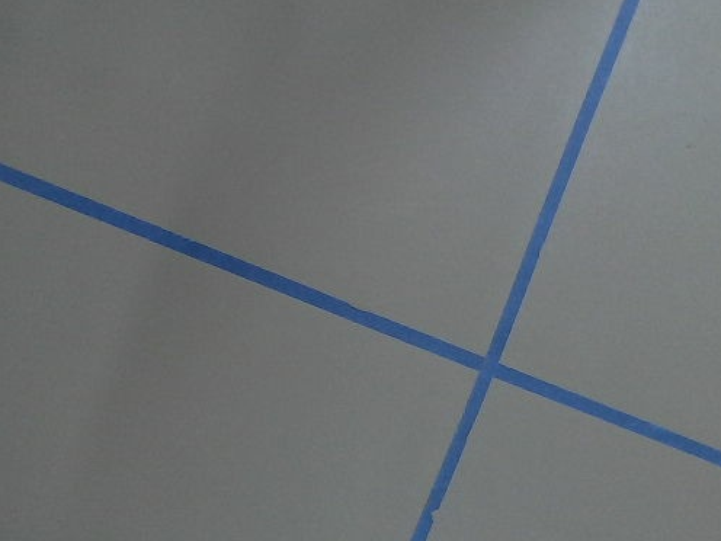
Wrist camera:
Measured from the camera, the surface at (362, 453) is 0.438 m away.
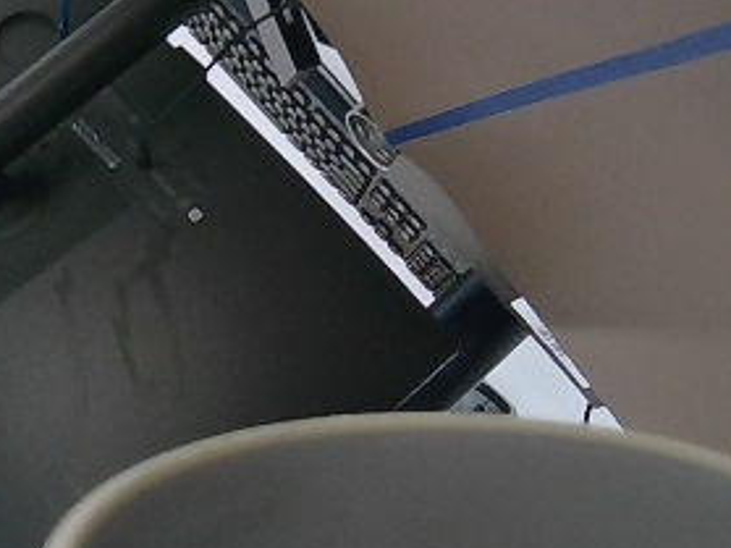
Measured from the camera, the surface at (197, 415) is 0.743 m away.
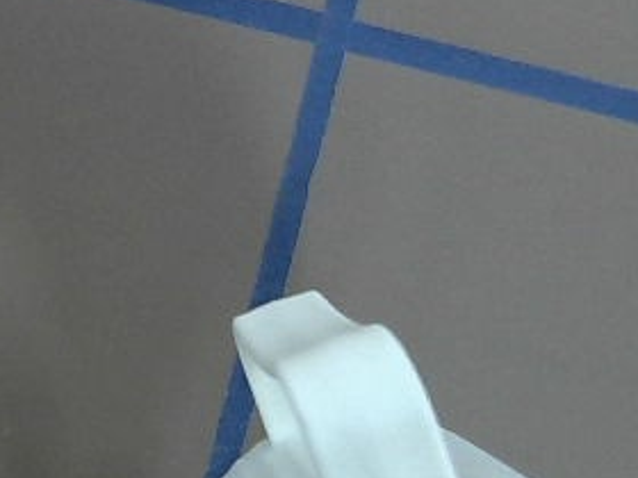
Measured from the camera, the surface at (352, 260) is 0.344 m away.
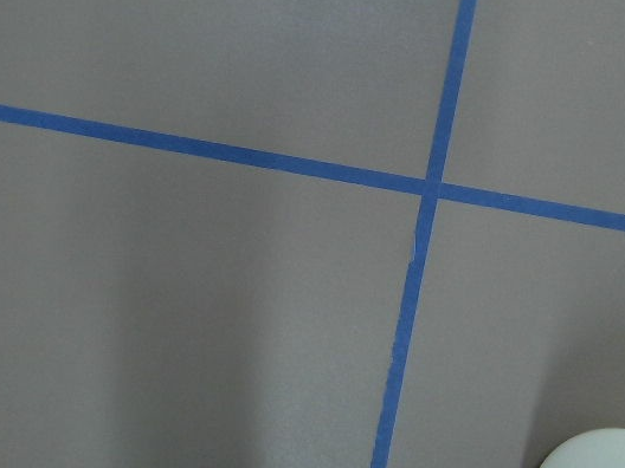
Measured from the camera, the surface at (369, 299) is 0.346 m away.
